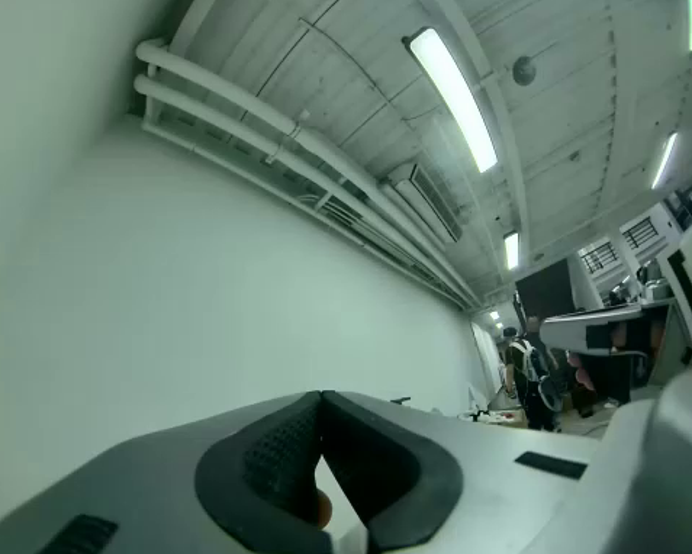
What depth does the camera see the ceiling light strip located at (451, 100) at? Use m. 1.135m from the camera.
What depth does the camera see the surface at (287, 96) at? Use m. 1.241m from the camera.
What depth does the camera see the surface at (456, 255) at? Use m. 3.360m from the camera.
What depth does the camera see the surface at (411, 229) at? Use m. 2.120m from the camera.
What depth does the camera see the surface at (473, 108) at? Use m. 1.173m from the camera.
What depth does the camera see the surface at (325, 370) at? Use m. 1.241m from the camera.
